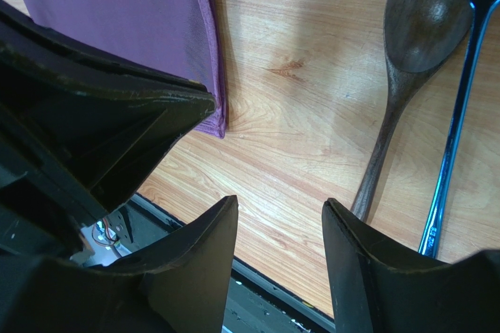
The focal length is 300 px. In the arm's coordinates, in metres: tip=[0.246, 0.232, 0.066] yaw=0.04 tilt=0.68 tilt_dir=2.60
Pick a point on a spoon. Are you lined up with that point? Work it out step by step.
Spoon: at (426, 24)
Going straight down, the gripper lands at: (328, 159)
Error right in the picture ≈ 0.043 m
Error up in the picture ≈ 0.079 m
Picture right, in the arm's axes = (cos(yaw), sin(yaw)) = (cos(0.04), sin(0.04)) = (0.999, 0.040)
Picture up, in the arm's axes = (-sin(yaw), cos(yaw)) = (-0.040, 0.999)
Move = error right × picture right + error up × picture up = 0.043 × (0.999, 0.040) + 0.079 × (-0.040, 0.999) = (0.040, 0.081) m
Goal = tip + move = (0.246, 0.232) + (0.040, 0.081) = (0.286, 0.313) m
Length of the move = √(0.040² + 0.081²) = 0.090 m
Lined up (within 0.02 m)? 0.090 ≥ 0.02, so no
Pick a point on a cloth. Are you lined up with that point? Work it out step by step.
Cloth: at (158, 33)
Going straight down, the gripper lands at: (328, 159)
Error right in the picture ≈ -0.141 m
Error up in the picture ≈ 0.066 m
Picture right, in the arm's axes = (cos(yaw), sin(yaw)) = (cos(0.04), sin(0.04)) = (0.999, 0.040)
Picture up, in the arm's axes = (-sin(yaw), cos(yaw)) = (-0.040, 0.999)
Move = error right × picture right + error up × picture up = -0.141 × (0.999, 0.040) + 0.066 × (-0.040, 0.999) = (-0.143, 0.060) m
Goal = tip + move = (0.246, 0.232) + (-0.143, 0.060) = (0.103, 0.292) m
Length of the move = √((-0.143)² + 0.060²) = 0.155 m
Lined up (within 0.02 m)? 0.155 ≥ 0.02, so no
